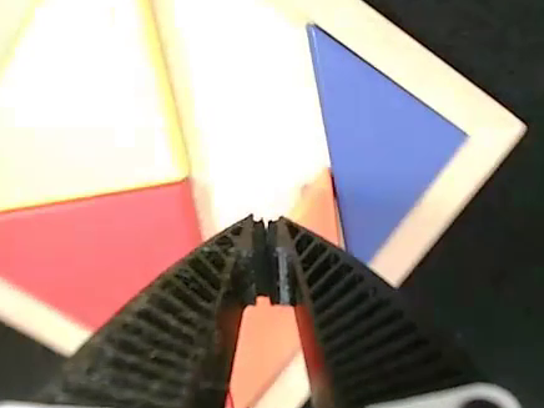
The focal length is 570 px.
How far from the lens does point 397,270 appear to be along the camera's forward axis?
0.152 m

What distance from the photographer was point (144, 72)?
141 millimetres

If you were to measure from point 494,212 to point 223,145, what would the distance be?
0.075 meters

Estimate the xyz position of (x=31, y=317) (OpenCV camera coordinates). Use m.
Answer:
(-0.064, 0.030, 0.161)

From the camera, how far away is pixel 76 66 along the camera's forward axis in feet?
0.461

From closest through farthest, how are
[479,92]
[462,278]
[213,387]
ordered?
1. [213,387]
2. [479,92]
3. [462,278]

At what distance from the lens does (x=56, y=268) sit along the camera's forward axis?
0.510 ft

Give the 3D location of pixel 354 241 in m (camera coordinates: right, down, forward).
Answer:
(0.022, 0.010, 0.149)

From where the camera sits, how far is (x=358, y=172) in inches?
5.65

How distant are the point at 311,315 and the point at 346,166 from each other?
0.170ft

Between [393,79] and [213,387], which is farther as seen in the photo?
[393,79]

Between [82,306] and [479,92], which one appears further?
[82,306]

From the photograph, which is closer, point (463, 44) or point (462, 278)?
point (463, 44)

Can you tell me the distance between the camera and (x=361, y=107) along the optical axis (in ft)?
0.454

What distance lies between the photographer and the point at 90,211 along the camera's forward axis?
150 mm

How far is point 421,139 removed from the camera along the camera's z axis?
0.459 ft

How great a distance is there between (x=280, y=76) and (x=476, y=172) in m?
0.056

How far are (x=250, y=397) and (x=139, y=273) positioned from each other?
0.047m

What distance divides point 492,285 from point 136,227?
0.099 metres

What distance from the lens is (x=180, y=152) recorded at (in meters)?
0.147

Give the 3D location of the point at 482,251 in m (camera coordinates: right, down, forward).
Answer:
(0.058, 0.013, 0.156)

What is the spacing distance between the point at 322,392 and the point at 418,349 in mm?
17

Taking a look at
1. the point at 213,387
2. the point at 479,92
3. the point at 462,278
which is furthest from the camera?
the point at 462,278
